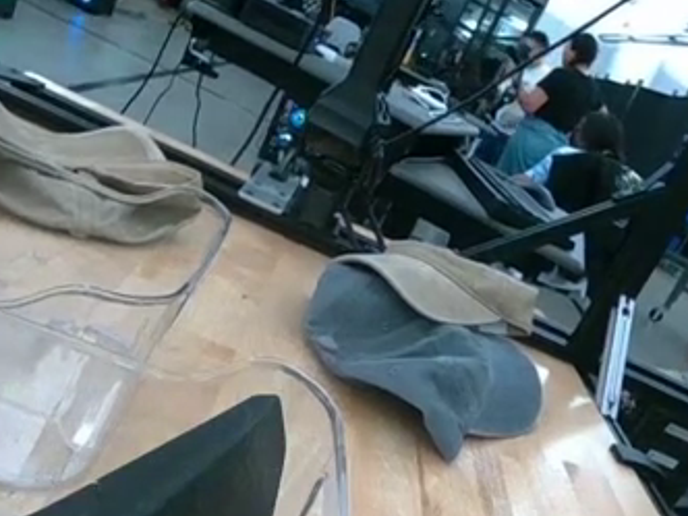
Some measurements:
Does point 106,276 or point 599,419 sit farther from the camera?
point 599,419

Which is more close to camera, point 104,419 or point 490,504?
point 104,419

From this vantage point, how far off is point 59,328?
17 inches

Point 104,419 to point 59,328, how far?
3 inches

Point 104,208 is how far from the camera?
23 inches

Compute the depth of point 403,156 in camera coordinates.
46 inches

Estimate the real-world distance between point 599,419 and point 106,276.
19 inches

